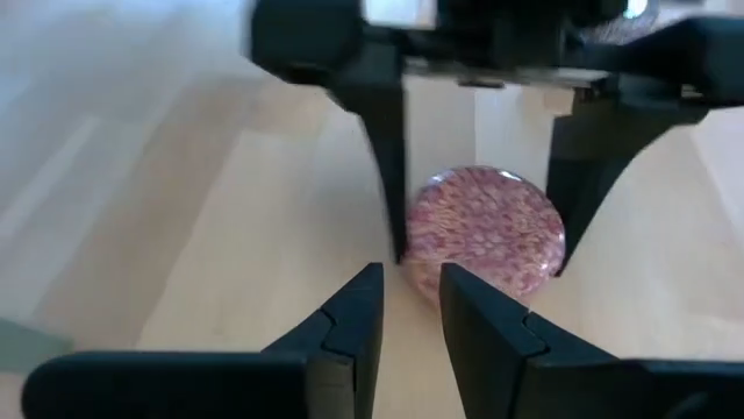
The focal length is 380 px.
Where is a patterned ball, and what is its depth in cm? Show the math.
Pixel: (484, 219)
Edge pixels: (409, 238), (563, 232)
Span in the image = sqrt((563 - 409)^2 + (238 - 232)^2) = 154 px
True span ≈ 6.0 cm
Distance = focal length * true span / span in the image = 380 * 6.0 / 154 = 14.8 cm
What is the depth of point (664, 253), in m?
0.190
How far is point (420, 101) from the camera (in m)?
0.242
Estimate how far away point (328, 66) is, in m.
0.123
